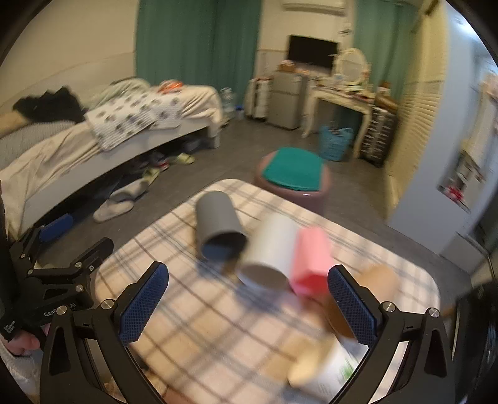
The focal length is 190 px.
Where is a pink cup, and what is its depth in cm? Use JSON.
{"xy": [309, 258], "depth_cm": 23.8}
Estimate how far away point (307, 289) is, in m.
0.241
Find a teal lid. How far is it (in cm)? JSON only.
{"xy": [292, 173], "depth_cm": 60.3}
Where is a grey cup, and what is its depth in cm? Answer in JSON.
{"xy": [219, 226], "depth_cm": 25.3}
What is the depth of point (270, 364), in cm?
17.6
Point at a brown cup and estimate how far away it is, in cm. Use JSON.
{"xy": [378, 276], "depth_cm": 19.6}
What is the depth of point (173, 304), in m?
0.227
